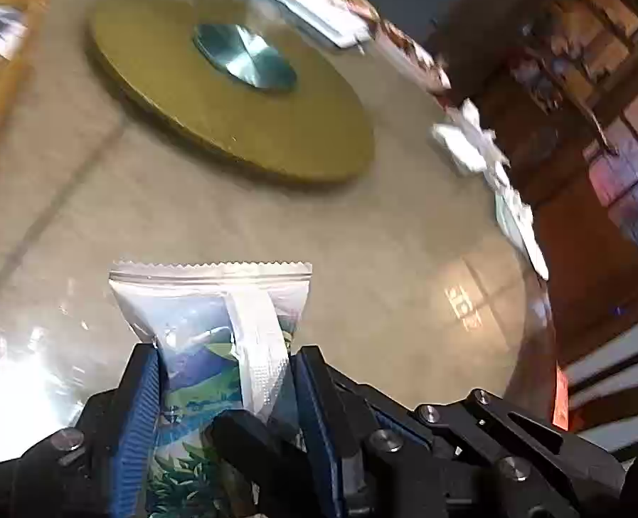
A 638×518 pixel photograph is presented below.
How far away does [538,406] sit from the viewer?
44.4cm

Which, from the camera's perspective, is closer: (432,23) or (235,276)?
(235,276)

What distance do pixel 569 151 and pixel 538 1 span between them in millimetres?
833

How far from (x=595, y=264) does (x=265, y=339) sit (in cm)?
204.9

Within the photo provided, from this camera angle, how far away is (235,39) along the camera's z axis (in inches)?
16.40

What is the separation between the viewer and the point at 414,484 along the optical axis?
7.2 cm

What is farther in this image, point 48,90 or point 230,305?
point 48,90

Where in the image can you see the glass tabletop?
(375,275)

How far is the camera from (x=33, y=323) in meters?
0.180

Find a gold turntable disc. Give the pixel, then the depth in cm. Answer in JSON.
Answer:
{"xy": [233, 104], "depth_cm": 35.3}

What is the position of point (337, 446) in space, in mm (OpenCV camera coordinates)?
(5, 37, 82)

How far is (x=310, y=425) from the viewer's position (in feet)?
0.322

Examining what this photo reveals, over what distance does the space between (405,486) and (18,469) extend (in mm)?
72

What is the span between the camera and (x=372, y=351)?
32.3 centimetres

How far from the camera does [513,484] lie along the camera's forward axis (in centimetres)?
7.4

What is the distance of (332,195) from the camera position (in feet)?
1.325

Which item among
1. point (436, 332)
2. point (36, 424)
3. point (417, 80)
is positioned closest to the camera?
point (36, 424)

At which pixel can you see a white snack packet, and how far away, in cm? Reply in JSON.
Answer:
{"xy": [208, 293], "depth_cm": 12.7}

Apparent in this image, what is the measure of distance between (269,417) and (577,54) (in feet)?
8.129

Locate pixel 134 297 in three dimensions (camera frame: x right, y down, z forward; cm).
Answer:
(-5.3, 1.2, 12.0)
